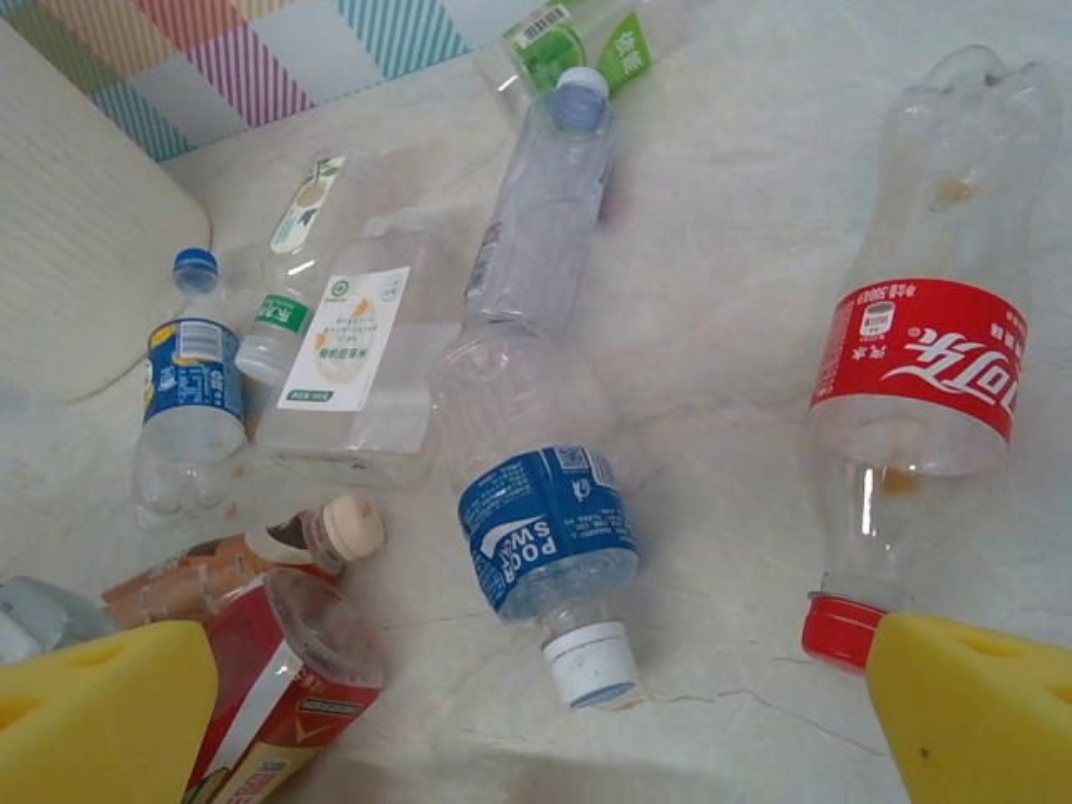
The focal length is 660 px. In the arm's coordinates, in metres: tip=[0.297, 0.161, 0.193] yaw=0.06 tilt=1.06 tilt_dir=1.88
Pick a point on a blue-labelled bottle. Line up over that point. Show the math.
Blue-labelled bottle: at (520, 417)
Spot straight below the gripper: (746, 744)
Offset right in the image: about -0.064 m
Offset up in the image: about 0.121 m
Image right, in the arm's axes = (cos(yaw), sin(yaw)) = (cos(0.06), sin(0.06)) = (0.998, 0.060)
Image up, in the arm's axes = (-sin(yaw), cos(yaw)) = (-0.060, 0.998)
Move = offset right * image right + offset up * image up = -0.064 * (0.998, 0.060) + 0.121 * (-0.060, 0.998) = (-0.071, 0.117) m
New position = tip + move = (0.297, 0.161) + (-0.071, 0.117) = (0.226, 0.278) m
Length of the move = sqrt((-0.071)^2 + 0.117^2) = 0.137 m
Lined up before moving (within 0.02 m)? 0.137 >= 0.02, so no
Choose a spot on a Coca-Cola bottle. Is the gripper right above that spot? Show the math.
Coca-Cola bottle: at (913, 402)
Spot straight below the gripper: (746, 744)
Offset right in the image: about 0.076 m
Offset up in the image: about 0.089 m
Image right, in the arm's axes = (cos(yaw), sin(yaw)) = (cos(0.06), sin(0.06)) = (0.998, 0.060)
Image up, in the arm's axes = (-sin(yaw), cos(yaw)) = (-0.060, 0.998)
Move = offset right * image right + offset up * image up = 0.076 * (0.998, 0.060) + 0.089 * (-0.060, 0.998) = (0.071, 0.093) m
New position = tip + move = (0.297, 0.161) + (0.071, 0.093) = (0.368, 0.254) m
Length of the move = sqrt(0.071^2 + 0.093^2) = 0.117 m
Lined up (within 0.02 m)? 0.117 >= 0.02, so no
